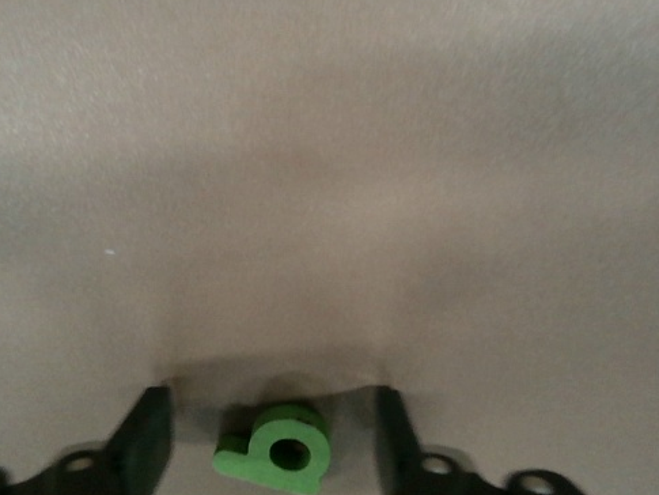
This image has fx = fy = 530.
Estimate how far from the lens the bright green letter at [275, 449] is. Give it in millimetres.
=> Around 156 mm.
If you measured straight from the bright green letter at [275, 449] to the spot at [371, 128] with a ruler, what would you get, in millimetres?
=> Around 96 mm.
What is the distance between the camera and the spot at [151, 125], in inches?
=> 5.3 in or so.
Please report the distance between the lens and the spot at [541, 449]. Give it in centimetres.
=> 16.0 cm, roughly.
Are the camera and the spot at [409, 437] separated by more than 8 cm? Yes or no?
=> yes
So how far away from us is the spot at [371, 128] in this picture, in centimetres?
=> The depth is 13.5 cm.
